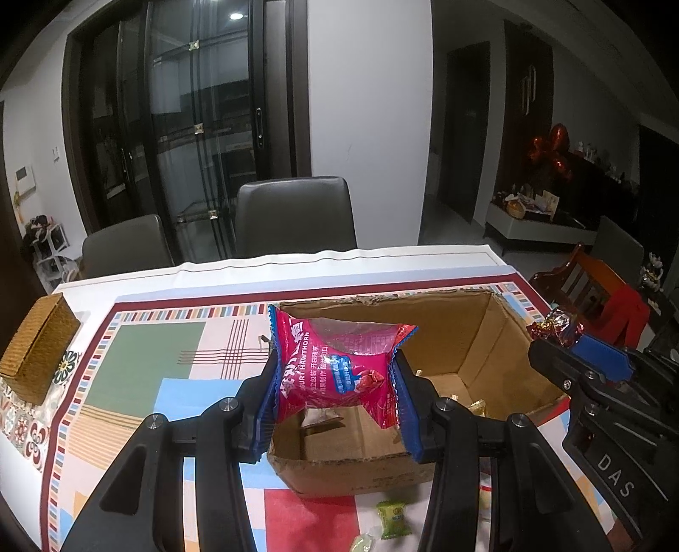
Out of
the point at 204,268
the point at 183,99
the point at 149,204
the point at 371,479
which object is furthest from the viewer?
the point at 149,204

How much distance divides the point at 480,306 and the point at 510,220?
2.131m

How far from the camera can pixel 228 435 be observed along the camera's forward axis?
0.062 metres

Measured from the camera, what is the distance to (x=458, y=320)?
267mm

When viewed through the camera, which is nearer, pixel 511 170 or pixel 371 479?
pixel 371 479

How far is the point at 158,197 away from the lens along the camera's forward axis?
3.948 feet

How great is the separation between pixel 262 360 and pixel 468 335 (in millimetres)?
284

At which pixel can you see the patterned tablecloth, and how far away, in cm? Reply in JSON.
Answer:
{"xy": [161, 353], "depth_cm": 36.2}

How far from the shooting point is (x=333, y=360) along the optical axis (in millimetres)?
96

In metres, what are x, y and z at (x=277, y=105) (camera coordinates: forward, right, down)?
(1.020, -0.287, -0.891)

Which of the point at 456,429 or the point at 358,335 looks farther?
the point at 358,335

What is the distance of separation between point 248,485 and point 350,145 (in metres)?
1.267

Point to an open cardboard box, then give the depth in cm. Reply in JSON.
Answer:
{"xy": [463, 323], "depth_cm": 27.0}

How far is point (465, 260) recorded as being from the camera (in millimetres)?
580

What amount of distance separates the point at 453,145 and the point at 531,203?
133.9cm

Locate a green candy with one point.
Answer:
(393,512)

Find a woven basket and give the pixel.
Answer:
(36, 353)

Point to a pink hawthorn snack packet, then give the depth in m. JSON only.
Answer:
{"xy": [340, 365], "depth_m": 0.094}

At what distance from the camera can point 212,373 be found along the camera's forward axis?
33.8cm

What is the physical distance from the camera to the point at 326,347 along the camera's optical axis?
101mm

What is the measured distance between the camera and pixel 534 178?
1.870 m

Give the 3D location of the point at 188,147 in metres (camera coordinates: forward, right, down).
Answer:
(1.092, -0.796, -0.758)
